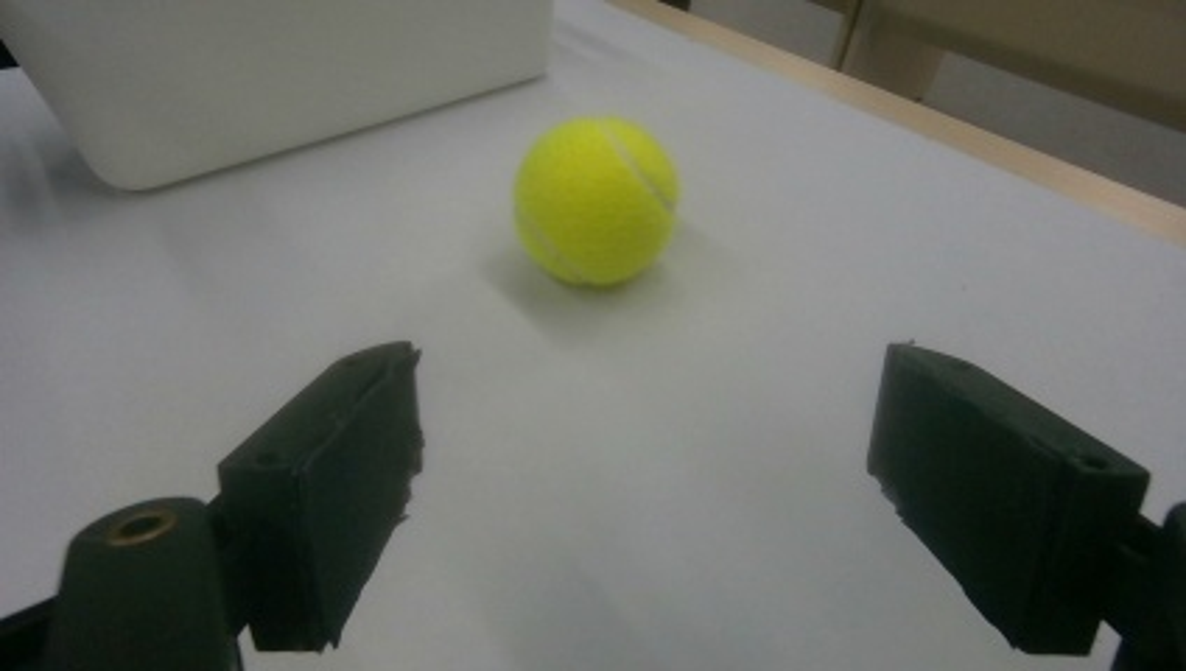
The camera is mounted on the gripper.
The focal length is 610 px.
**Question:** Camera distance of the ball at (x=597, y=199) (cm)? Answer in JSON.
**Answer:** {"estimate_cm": 21.8}

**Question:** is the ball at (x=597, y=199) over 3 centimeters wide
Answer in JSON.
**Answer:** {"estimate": true}

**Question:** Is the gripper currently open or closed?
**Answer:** It is open.

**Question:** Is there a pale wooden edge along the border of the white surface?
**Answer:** Yes, there is.

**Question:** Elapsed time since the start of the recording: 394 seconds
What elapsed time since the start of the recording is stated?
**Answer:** The stated elapsed time is 394 seconds.

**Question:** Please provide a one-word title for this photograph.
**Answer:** Gripper

